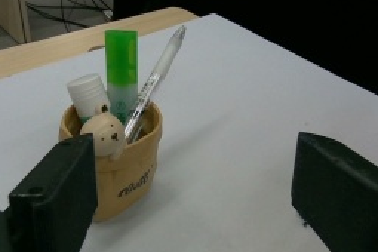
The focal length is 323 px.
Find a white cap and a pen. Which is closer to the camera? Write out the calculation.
White cap: at (88, 95), depth ≈ 23.0 cm
Pen: at (157, 76), depth ≈ 26.0 cm
Compare the depths: 23.0 < 26.0
Answer: white cap
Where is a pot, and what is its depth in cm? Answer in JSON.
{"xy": [119, 166], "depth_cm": 22.6}
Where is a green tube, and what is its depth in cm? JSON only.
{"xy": [120, 74], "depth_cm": 24.6}
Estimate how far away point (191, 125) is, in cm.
36.9
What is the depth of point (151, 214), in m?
0.275
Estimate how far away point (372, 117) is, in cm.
42.9
